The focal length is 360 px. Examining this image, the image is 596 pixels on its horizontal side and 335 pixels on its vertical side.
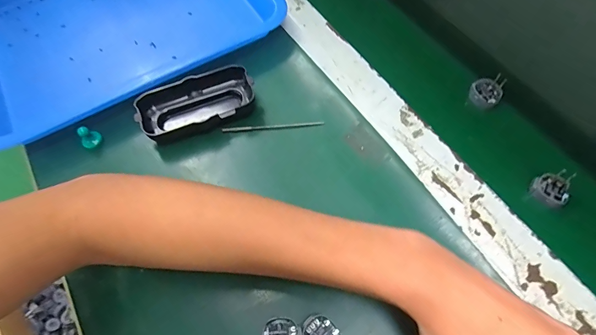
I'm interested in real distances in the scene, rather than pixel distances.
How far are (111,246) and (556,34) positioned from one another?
106.3 centimetres

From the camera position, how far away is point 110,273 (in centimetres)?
28.1

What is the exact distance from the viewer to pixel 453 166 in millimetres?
325

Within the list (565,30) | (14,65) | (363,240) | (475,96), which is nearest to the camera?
(363,240)

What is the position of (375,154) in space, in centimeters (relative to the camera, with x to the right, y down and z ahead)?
(7.0, -1.3, 32.7)

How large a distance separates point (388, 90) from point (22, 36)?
0.429 metres

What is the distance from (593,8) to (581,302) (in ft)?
2.841

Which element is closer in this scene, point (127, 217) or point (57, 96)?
point (127, 217)

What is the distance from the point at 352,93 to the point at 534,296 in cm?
22.9

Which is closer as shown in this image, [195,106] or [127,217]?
[127,217]

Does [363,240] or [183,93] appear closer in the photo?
[363,240]

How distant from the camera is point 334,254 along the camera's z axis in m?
0.220

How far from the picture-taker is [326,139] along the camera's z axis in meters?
0.339

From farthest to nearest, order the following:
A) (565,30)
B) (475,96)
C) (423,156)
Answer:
(565,30), (475,96), (423,156)

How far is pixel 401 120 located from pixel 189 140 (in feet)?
0.676

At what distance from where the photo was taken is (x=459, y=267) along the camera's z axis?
0.222 meters

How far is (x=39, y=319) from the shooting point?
802mm

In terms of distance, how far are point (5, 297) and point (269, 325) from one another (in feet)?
0.536

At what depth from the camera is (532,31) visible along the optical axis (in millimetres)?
895

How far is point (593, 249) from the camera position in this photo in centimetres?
32.7

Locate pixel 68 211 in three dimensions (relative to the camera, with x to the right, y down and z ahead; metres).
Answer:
(-0.152, 0.029, 0.235)

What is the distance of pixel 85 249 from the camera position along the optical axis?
9.17 inches

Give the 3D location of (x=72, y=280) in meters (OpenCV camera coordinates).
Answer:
(-0.172, 0.086, 0.273)
